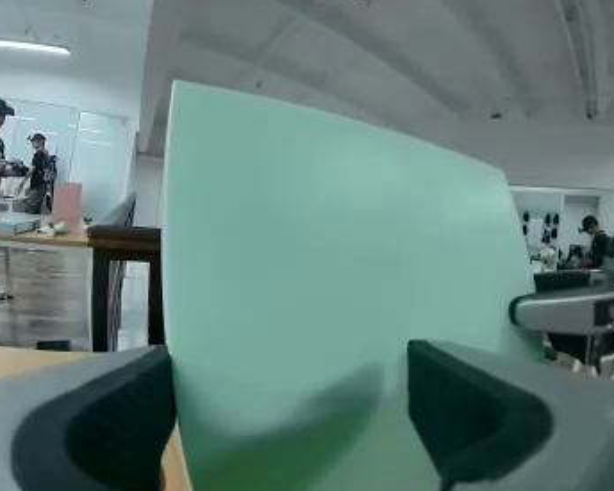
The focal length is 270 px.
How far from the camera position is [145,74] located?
76.40 inches

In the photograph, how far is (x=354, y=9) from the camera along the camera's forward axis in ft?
8.346

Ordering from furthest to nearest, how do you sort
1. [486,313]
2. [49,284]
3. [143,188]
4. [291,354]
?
[143,188] > [49,284] > [486,313] > [291,354]

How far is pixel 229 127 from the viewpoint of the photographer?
0.092 metres

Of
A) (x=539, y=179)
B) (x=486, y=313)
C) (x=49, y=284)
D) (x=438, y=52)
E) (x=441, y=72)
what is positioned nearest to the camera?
(x=486, y=313)

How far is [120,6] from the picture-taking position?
227.7cm

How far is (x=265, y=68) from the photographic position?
13.145 feet

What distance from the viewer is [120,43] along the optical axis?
114.86 inches

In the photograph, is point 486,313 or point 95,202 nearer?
point 486,313

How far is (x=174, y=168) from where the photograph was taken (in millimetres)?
83

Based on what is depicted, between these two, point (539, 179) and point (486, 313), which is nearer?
point (486, 313)

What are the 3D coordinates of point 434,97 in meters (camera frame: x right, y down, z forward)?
(2.467, -2.764, 4.404)

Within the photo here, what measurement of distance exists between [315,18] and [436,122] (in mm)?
4050

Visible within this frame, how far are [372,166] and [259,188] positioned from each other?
5.0 centimetres

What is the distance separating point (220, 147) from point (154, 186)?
23.603 ft

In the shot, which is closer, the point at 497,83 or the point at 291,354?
the point at 291,354

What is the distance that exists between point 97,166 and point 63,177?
58.1cm

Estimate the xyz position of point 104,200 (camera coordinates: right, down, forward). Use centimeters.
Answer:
(-333.2, -67.1, 372.8)

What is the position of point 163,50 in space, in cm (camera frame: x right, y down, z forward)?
(-109.8, -147.0, 158.0)

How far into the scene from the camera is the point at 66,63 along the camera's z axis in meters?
2.877

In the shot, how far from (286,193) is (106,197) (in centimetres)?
497.1

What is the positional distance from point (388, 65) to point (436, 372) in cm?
480.4

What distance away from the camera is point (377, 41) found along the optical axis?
3126mm
